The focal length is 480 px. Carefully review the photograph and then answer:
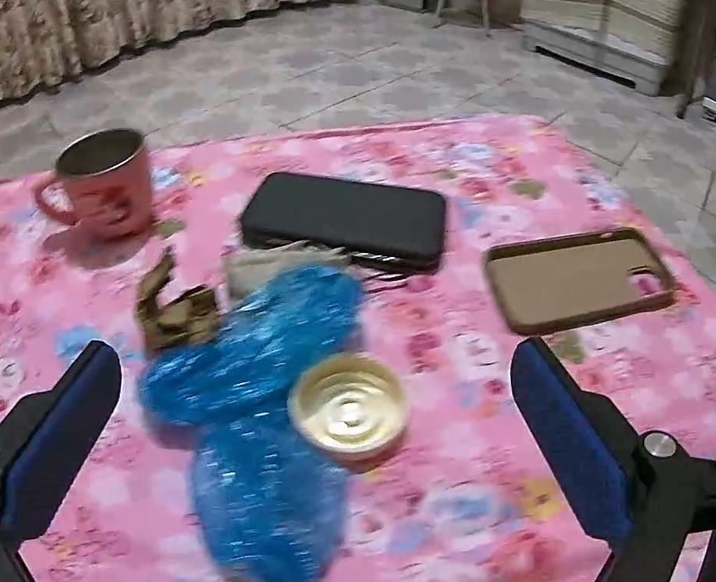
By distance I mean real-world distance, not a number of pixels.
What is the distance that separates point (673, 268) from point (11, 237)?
57.5cm

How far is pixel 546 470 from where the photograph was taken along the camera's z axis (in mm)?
227

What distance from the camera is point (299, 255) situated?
0.302 meters

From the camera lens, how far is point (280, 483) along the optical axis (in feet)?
0.675

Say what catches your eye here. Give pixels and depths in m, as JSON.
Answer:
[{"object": "blue plastic bag", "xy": [259, 416], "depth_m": 0.240}, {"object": "crumpled brown wrapper", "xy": [170, 308], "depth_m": 0.275}, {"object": "black case", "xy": [344, 219], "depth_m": 0.353}, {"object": "pink mug", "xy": [101, 192], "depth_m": 0.310}, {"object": "round yellow lid", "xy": [348, 409], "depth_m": 0.258}, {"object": "brown phone case", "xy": [580, 277], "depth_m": 0.327}]

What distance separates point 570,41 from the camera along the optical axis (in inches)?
71.63

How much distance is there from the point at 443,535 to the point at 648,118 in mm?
1897

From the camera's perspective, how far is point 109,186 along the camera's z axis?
31.0cm

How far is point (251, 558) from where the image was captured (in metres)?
0.179

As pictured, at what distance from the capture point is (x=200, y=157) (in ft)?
1.425

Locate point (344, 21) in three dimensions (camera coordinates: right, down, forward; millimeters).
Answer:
(-49, -1442, 2291)

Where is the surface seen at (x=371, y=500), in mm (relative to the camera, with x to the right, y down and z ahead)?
(9, 106, 225)

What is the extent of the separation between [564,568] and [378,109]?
1.537 m

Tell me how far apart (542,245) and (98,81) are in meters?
2.175

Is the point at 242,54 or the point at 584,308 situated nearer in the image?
the point at 584,308

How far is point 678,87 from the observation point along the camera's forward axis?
1.739 m

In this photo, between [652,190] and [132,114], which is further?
[132,114]

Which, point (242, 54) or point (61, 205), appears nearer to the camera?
point (61, 205)
